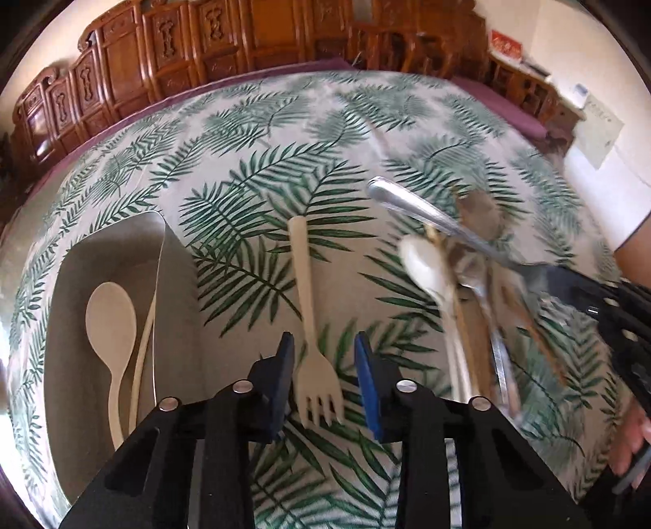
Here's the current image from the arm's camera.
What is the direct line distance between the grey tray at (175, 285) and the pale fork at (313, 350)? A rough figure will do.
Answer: ~9 cm.
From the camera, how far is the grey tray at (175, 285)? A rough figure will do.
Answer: ~13 cm.
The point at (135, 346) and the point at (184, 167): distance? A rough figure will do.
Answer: ~21 cm.
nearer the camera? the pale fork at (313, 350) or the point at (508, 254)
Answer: The pale fork at (313, 350).
